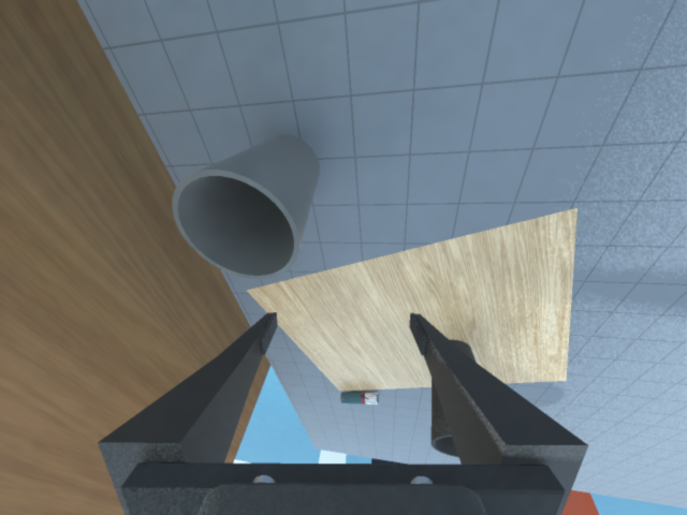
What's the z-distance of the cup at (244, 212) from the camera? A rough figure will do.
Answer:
It's 19 cm away.
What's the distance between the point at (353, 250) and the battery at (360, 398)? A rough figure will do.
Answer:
roughly 31 cm
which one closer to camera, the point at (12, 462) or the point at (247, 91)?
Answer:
The point at (247, 91) is in front.
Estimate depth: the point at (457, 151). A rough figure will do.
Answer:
Estimated at 19 cm.
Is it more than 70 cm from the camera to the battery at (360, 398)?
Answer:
No.
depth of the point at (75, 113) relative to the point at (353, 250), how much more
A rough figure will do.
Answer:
10 cm behind.
